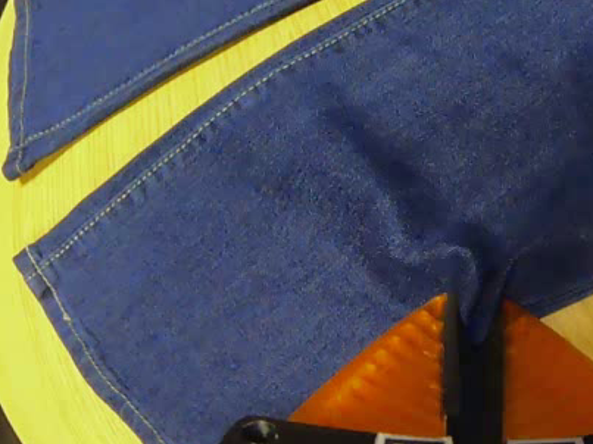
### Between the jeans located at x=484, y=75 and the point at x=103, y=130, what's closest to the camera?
the jeans located at x=484, y=75

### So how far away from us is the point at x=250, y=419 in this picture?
3.4 inches

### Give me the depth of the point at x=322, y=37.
7.8 inches

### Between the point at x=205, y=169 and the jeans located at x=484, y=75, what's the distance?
4.8 inches

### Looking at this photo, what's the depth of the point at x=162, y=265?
7.3 inches

